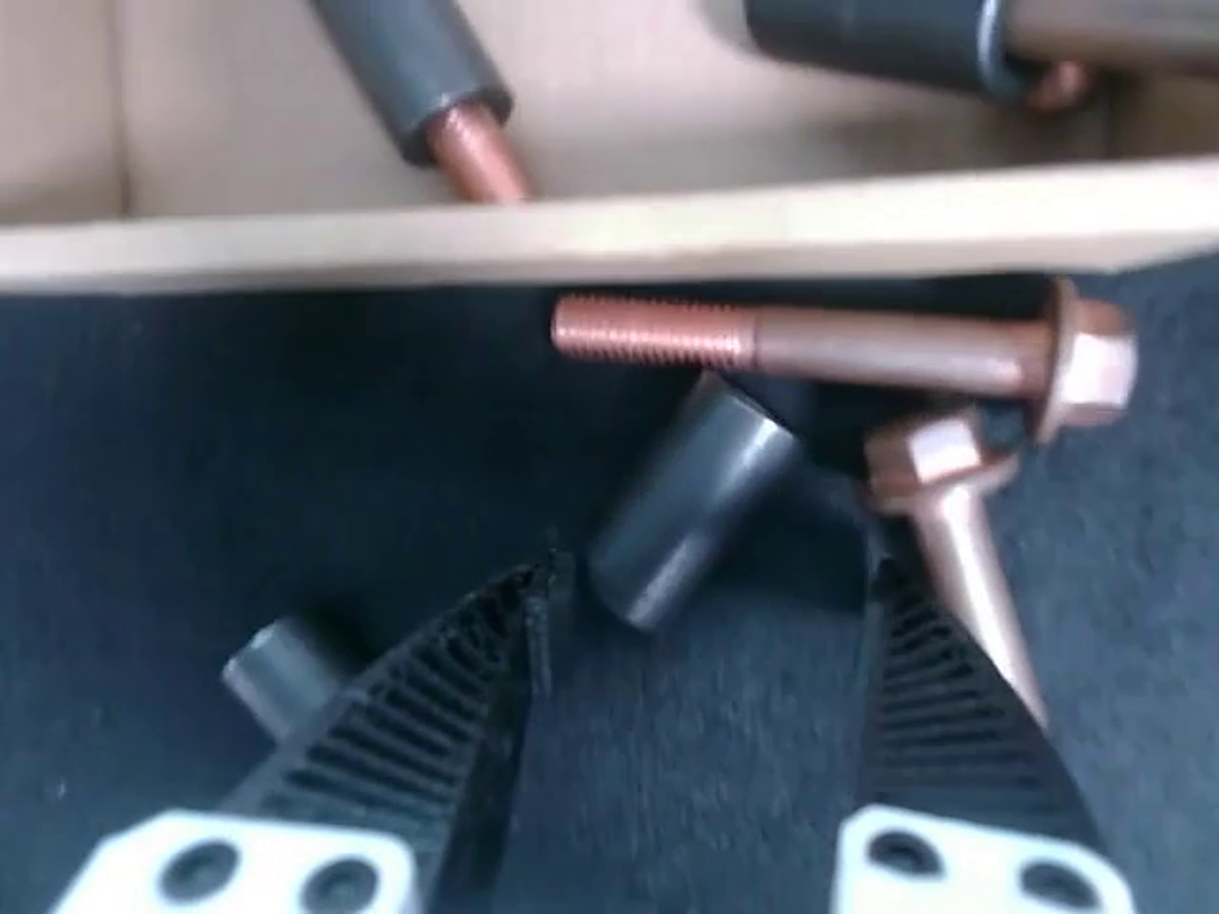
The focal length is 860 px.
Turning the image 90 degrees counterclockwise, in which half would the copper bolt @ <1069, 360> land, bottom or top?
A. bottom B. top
B
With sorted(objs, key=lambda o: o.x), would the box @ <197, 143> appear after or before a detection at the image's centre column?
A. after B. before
B
